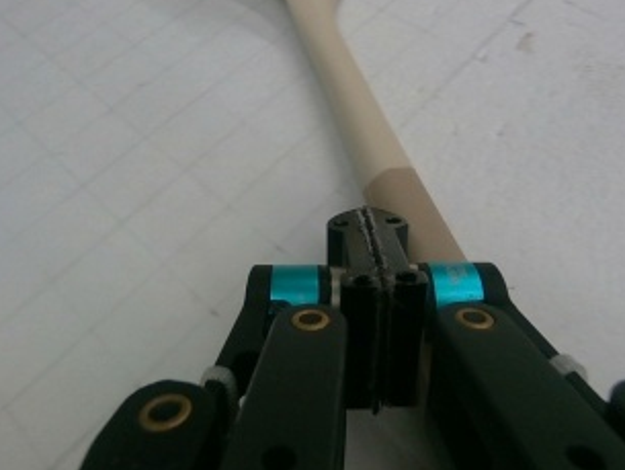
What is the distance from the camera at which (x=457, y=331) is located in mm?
63

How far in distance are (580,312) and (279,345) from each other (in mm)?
83

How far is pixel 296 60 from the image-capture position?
0.153 meters

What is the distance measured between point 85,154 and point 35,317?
0.052 m

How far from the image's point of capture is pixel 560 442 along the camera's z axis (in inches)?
1.76

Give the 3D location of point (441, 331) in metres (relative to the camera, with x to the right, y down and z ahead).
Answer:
(0.019, 0.014, 0.065)

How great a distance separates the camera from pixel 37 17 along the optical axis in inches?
6.83

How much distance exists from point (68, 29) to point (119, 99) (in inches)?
1.86

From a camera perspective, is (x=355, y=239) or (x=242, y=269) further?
(x=242, y=269)

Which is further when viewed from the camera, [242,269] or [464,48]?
[464,48]

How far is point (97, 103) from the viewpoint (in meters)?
0.149

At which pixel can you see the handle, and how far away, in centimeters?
(365, 118), 13.4 centimeters

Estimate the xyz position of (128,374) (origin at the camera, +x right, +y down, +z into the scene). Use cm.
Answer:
(-4.4, 3.3, 10.6)

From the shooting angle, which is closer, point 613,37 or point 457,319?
point 457,319

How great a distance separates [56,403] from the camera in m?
0.104

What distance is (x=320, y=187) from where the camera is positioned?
0.128 metres

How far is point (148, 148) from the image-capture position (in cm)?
13.8

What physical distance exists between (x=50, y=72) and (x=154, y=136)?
0.177 feet
